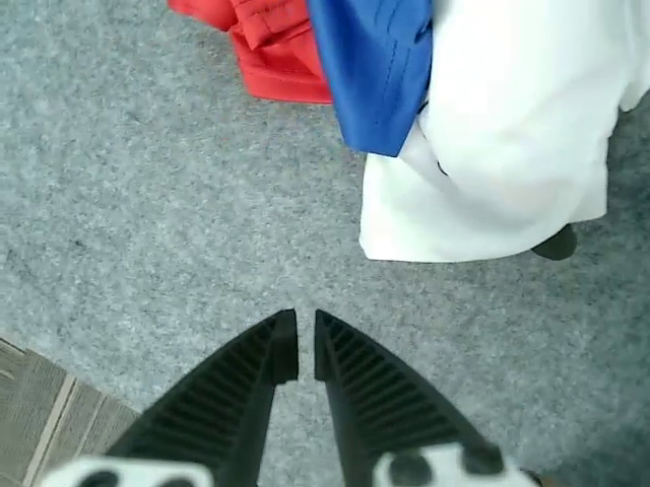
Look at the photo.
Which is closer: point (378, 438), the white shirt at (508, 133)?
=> point (378, 438)
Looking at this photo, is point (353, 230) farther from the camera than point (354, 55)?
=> yes
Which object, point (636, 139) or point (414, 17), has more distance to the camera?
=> point (636, 139)
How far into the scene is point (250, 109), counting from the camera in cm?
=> 24.2 cm
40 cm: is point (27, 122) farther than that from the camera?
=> no
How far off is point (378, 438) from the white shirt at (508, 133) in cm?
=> 12.0 cm
